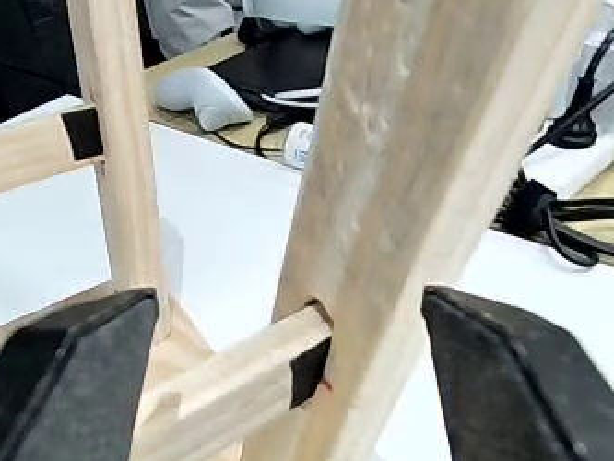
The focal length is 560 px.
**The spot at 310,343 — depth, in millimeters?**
133 millimeters

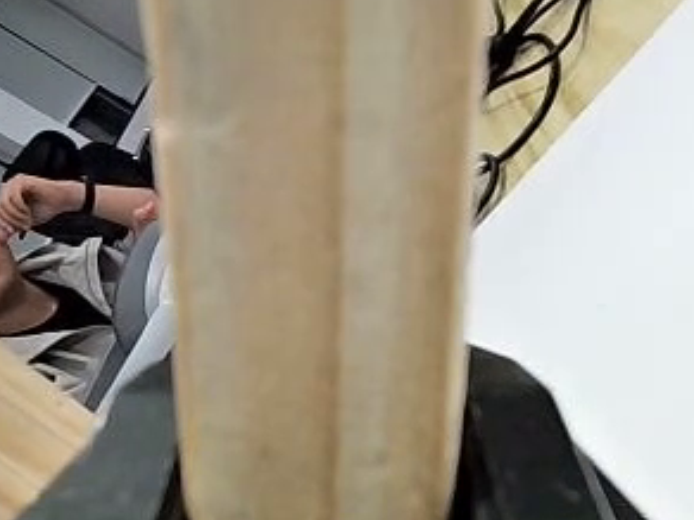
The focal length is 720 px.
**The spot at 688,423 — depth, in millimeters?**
225 millimeters

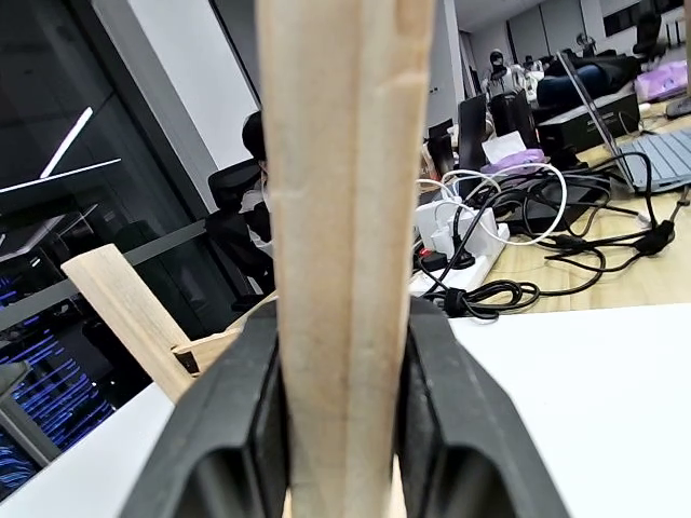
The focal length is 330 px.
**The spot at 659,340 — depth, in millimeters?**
260 millimeters

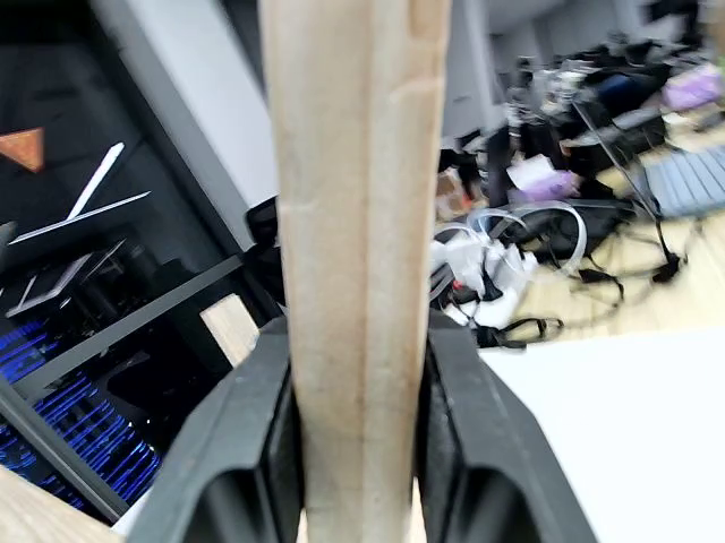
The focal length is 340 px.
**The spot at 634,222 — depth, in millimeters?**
588 millimeters

